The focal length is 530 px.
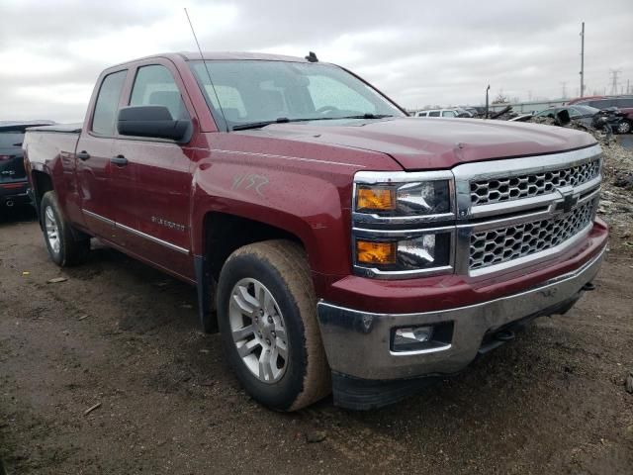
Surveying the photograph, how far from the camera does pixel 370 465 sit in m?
2.34

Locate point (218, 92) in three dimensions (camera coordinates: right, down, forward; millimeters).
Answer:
(-596, -878, 3213)

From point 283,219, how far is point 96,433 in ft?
4.76

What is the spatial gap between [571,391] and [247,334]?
5.76 feet

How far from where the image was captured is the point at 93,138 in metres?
4.36

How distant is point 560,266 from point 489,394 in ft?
2.75

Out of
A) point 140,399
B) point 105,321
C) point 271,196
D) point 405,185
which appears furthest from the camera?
point 105,321

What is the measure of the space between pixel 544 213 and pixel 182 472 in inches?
77.7

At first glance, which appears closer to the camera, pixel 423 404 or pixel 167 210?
pixel 423 404

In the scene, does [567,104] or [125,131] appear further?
[567,104]

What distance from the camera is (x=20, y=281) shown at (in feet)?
17.4

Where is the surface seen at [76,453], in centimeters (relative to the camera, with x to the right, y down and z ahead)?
(-113, 102, 249)

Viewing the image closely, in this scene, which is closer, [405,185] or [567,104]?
[405,185]

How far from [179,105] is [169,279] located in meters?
2.25

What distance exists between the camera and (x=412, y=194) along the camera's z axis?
6.77ft

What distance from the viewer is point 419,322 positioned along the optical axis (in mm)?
2059

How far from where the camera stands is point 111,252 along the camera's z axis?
20.6 ft

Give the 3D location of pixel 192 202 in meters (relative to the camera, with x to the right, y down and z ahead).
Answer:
(-0.70, -0.20, 3.00)

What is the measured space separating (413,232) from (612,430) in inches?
56.8

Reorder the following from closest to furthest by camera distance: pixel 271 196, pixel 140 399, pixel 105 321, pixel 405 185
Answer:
pixel 405 185 → pixel 271 196 → pixel 140 399 → pixel 105 321

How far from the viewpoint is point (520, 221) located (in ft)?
7.47

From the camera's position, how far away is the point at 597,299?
414 cm

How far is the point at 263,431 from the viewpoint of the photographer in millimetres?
2617
